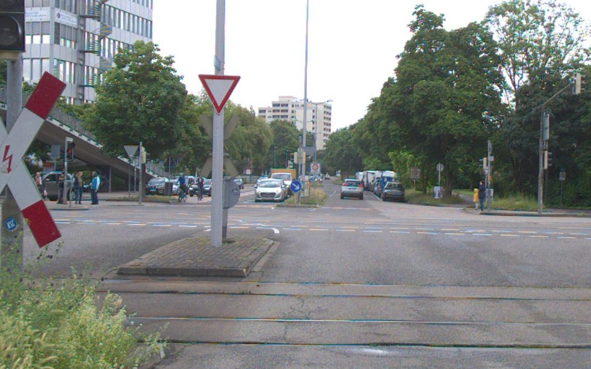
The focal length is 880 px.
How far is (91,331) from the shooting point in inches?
250

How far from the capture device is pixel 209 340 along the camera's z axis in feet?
27.4

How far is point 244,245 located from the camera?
17654 mm

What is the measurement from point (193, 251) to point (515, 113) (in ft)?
185

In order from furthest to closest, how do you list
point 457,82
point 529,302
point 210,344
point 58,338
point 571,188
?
point 457,82, point 571,188, point 529,302, point 210,344, point 58,338

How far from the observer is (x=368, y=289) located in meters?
12.3

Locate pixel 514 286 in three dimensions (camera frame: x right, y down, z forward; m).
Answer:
(3.33, 1.48, 13.19)

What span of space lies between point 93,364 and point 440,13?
213 ft

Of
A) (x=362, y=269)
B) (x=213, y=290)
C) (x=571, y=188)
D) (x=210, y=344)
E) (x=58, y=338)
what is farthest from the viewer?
(x=571, y=188)

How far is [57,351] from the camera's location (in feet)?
19.0

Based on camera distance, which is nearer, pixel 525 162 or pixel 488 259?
pixel 488 259

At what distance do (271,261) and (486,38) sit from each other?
5414cm

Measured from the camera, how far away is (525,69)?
219 ft

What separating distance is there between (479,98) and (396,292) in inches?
2115

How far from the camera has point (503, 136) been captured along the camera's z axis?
2417 inches

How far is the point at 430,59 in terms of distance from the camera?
219ft

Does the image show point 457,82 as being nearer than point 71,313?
No

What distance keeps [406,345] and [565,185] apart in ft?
185

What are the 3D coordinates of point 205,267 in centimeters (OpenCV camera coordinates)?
(-141, 124, 1379)

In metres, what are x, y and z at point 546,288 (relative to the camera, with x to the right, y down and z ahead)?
(3.74, 1.48, 12.89)

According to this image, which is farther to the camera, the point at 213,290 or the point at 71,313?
the point at 213,290

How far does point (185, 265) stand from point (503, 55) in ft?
185

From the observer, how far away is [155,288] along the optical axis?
12198 millimetres
